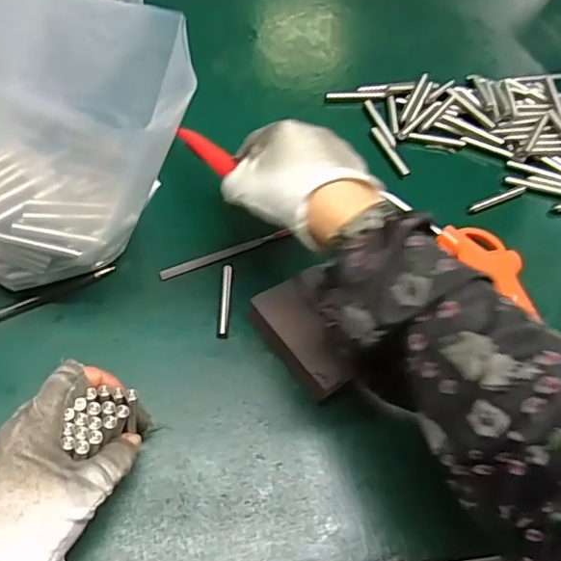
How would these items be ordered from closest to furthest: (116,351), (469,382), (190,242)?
(469,382) → (116,351) → (190,242)

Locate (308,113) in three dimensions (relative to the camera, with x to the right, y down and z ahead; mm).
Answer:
(26, -159, 551)

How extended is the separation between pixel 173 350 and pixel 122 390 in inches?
3.06

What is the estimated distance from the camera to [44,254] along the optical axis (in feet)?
1.149

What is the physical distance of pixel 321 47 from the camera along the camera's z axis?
592 mm

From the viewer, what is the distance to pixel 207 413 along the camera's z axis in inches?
14.62

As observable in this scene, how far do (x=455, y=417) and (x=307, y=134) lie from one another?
186 millimetres

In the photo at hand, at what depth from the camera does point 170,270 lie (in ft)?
1.383

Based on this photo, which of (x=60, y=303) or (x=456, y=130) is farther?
(x=456, y=130)

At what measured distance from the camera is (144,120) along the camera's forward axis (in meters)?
0.314

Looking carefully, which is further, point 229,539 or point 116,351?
point 116,351

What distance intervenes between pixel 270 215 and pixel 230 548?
0.199m

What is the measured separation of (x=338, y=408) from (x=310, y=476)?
0.161 ft

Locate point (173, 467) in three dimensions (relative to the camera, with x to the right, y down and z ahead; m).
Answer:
(-0.067, 0.119, 0.348)

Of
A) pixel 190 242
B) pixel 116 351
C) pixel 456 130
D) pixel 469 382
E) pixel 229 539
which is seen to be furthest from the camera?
pixel 456 130

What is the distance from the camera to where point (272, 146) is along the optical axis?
348mm

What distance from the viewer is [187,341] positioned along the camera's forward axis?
0.394 metres

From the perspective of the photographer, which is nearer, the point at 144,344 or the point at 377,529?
the point at 377,529

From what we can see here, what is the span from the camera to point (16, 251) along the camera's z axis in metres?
0.348

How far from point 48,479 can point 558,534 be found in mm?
239

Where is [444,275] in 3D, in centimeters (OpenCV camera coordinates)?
(8.1, -0.2, 29.1)

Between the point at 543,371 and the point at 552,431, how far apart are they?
0.086ft

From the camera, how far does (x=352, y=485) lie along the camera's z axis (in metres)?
0.362
